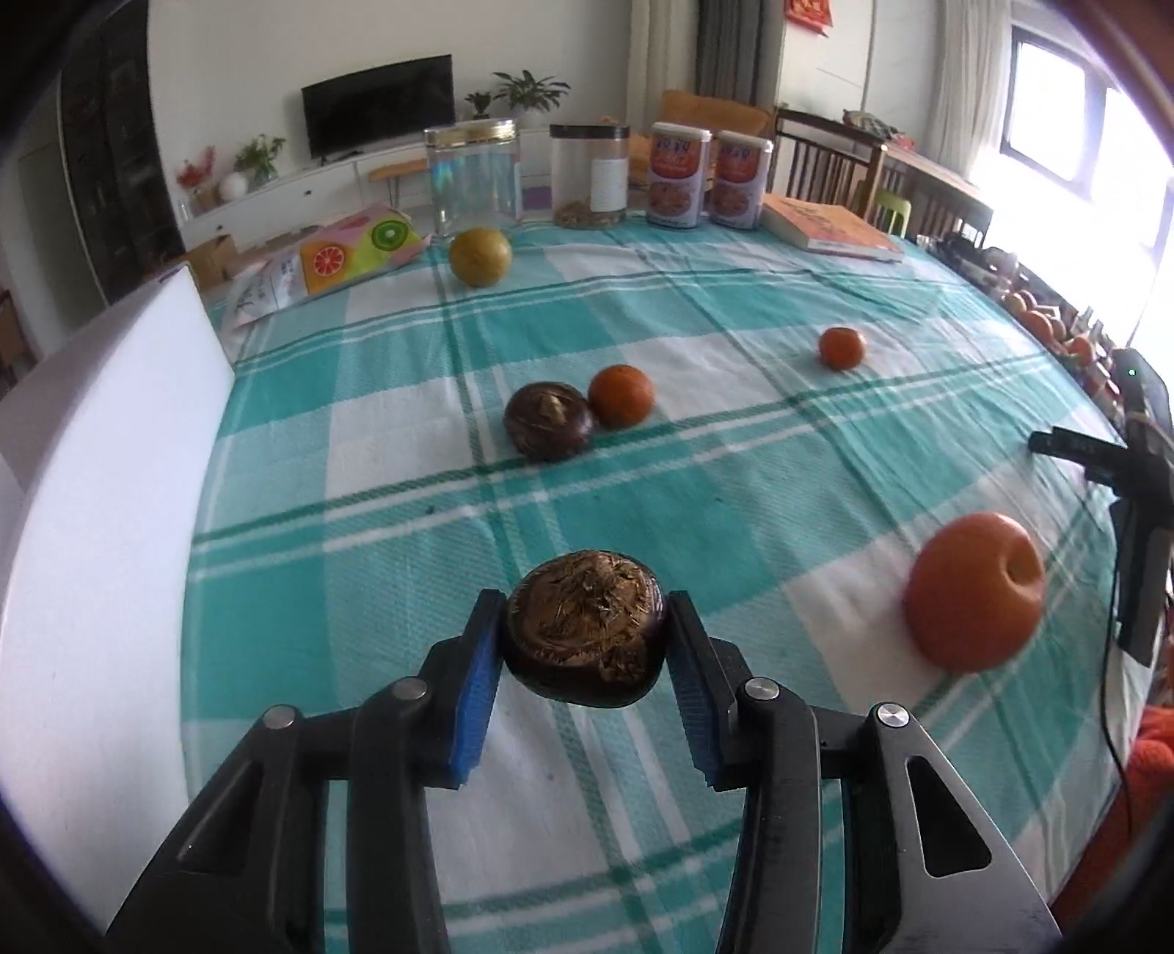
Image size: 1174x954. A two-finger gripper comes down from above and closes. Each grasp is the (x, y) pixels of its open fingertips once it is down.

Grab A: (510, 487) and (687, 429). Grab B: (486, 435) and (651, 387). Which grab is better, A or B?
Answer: B

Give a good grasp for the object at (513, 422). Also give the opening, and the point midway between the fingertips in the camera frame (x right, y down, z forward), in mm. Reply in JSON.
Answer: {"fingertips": [[554, 379], [584, 498]], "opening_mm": 82, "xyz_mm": [-6, -26, 213]}

